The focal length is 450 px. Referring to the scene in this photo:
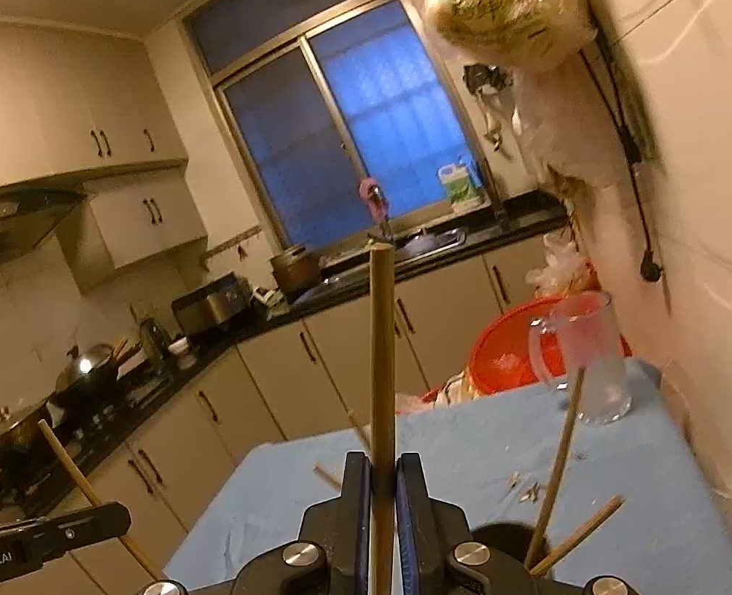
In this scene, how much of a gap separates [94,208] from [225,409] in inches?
40.64

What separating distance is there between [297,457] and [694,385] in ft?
2.297

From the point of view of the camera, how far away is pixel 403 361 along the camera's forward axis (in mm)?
1727

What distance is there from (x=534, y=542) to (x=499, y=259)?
134.4 cm

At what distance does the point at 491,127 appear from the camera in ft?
5.233

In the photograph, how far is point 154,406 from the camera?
1339 mm

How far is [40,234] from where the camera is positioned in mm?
1434

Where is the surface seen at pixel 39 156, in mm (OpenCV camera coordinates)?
(-1224, -574, 1294)

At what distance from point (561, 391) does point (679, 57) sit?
0.476 meters

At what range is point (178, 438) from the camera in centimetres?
139.2

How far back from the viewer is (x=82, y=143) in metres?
1.534

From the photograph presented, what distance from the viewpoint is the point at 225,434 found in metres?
1.622

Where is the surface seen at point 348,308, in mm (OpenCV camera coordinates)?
(-66, 43, 1710)

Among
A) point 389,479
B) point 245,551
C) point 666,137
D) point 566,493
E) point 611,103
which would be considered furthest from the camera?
point 611,103

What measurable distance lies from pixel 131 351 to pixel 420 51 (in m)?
1.877

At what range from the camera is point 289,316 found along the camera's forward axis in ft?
5.895

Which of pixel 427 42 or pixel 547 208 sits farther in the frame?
pixel 427 42

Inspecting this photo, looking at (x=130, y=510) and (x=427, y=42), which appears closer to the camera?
(x=130, y=510)

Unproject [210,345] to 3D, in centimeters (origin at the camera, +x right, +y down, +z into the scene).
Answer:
(-65.2, 19.3, 178.3)

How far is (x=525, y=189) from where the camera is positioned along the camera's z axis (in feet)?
6.316

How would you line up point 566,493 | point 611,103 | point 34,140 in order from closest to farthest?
point 566,493
point 611,103
point 34,140

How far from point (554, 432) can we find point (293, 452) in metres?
0.457

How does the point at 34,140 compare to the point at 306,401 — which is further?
the point at 306,401
